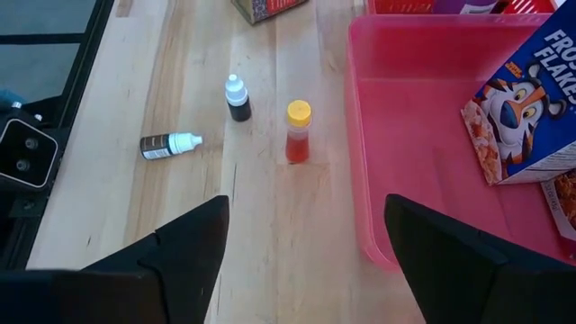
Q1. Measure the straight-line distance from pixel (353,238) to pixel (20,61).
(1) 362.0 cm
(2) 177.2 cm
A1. (2)

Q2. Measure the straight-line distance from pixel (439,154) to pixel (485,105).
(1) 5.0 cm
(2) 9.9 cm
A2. (1)

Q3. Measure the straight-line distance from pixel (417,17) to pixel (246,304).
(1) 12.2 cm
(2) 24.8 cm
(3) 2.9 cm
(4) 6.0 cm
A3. (2)

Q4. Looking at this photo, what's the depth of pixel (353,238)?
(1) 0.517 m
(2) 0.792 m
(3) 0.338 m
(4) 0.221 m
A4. (4)

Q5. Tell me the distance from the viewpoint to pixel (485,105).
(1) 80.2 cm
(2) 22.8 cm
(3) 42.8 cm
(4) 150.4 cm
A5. (2)

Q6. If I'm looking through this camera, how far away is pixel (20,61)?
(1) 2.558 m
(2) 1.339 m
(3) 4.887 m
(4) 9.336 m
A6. (2)

